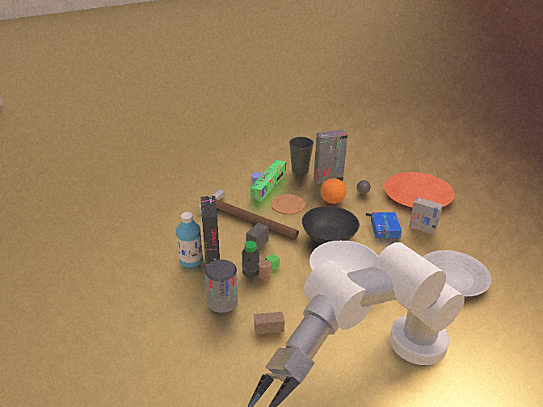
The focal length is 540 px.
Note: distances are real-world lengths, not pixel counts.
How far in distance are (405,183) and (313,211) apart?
0.370 meters

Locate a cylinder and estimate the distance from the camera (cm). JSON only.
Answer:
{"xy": [264, 270], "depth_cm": 134.9}

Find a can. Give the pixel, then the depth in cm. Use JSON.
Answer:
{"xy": [221, 286], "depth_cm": 121.7}

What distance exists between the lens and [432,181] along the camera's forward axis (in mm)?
1740

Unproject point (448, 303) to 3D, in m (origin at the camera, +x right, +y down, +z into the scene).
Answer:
(0.345, 0.194, 1.071)

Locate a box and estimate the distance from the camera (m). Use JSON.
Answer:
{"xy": [269, 322], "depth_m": 1.203}

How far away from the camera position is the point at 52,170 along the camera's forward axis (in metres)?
1.798

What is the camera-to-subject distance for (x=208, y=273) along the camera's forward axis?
1.223m

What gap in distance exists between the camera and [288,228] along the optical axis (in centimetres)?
150.3

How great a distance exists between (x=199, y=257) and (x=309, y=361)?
53.5 cm

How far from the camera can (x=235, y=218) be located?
1.583 metres

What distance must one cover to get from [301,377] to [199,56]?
2.122 m

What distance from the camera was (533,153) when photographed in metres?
1.911

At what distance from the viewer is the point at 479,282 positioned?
4.459 ft

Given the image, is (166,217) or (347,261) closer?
(347,261)

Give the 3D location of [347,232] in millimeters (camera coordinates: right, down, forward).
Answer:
(212, 80, 1517)

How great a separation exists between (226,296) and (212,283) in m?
0.049

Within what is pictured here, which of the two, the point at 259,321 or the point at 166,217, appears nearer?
the point at 259,321

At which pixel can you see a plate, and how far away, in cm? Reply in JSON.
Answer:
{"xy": [461, 271], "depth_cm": 139.9}

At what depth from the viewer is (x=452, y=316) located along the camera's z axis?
1112 millimetres
